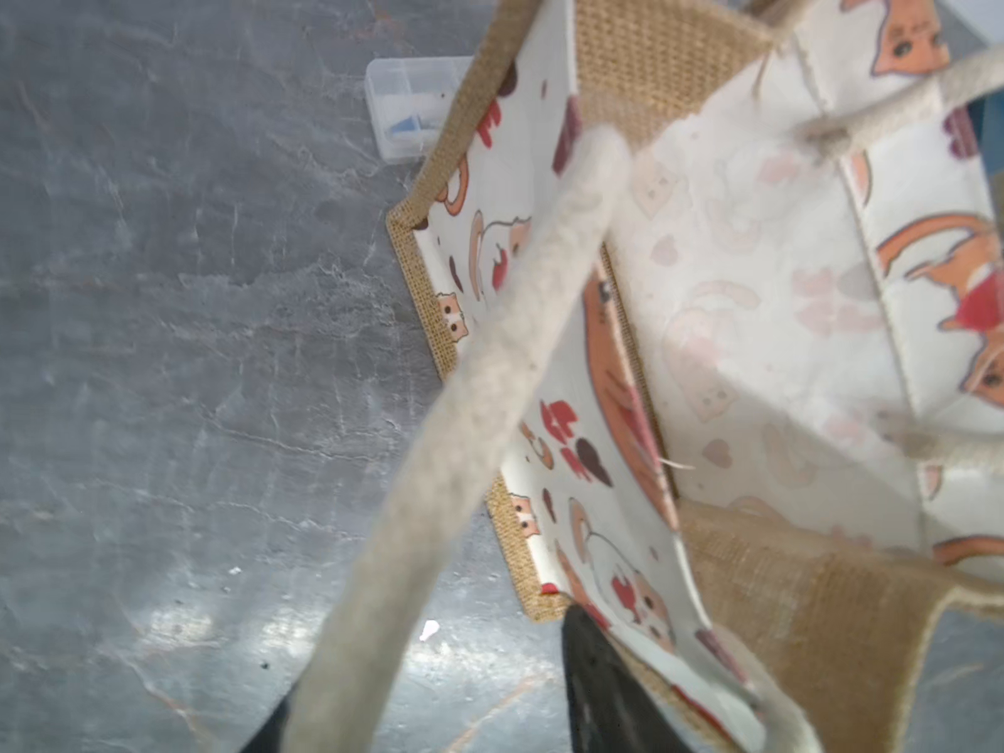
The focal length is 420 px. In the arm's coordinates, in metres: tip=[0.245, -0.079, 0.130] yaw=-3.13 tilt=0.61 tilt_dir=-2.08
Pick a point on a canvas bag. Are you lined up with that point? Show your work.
Canvas bag: pixel (800, 592)
Where the gripper would land if lowered straight down: (387, 500)
Offset right in the picture: about 0.118 m
Offset up in the picture: about -0.013 m
Picture right, in the arm's axes = (cos(yaw), sin(yaw)) = (cos(-3.13), sin(-3.13)) = (-1.000, -0.012)
Picture up, in the arm's axes = (-sin(yaw), cos(yaw)) = (0.012, -1.000)
Move = offset right * picture right + offset up * picture up = 0.118 * (-1.000, -0.012) + (-0.013) * (0.012, -1.000) = (-0.118, 0.012) m
New position = tip + move = (0.245, -0.079) + (-0.118, 0.012) = (0.127, -0.067) m
Distance to move = sqrt((-0.118)^2 + 0.012^2) = 0.119 m
Lined up (within 0.02 m)? 0.119 >= 0.02, so no
